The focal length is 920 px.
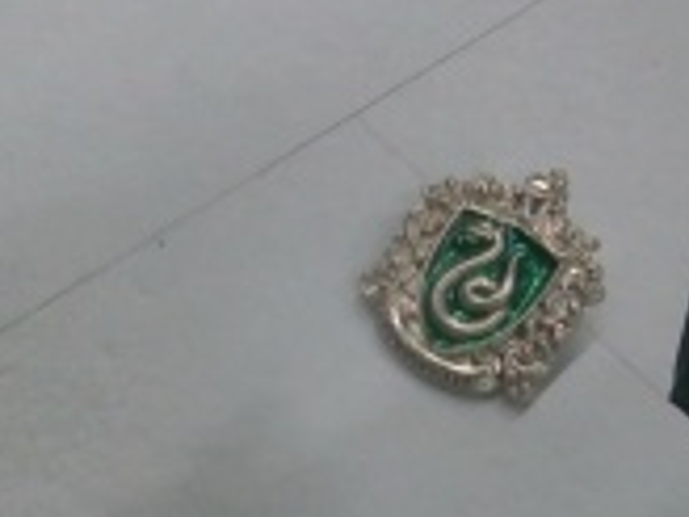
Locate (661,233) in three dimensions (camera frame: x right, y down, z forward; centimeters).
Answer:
(5.6, -0.4, 16.9)

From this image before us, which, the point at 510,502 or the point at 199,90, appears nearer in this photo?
the point at 510,502

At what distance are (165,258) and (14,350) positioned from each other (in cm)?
3.1

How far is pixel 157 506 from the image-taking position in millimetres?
135

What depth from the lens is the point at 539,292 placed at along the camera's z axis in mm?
148

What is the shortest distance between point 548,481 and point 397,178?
0.062 m

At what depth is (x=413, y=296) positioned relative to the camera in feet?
0.499

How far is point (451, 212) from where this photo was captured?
15.4 centimetres

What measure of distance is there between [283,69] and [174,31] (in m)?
0.025

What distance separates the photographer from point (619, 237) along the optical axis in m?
0.168

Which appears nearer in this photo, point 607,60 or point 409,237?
point 409,237

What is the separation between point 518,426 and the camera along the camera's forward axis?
0.480 ft

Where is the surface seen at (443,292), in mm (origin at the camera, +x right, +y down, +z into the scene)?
(16, 6, 150)

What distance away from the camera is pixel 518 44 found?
7.63 inches

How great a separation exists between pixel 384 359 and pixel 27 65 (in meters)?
0.096

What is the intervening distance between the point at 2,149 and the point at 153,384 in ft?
0.196

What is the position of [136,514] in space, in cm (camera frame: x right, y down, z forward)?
(-3.2, 3.9, 13.4)

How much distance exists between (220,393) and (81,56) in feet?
0.269

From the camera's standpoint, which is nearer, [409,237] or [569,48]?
[409,237]

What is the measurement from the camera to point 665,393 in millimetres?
152

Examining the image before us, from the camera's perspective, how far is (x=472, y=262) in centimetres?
15.0
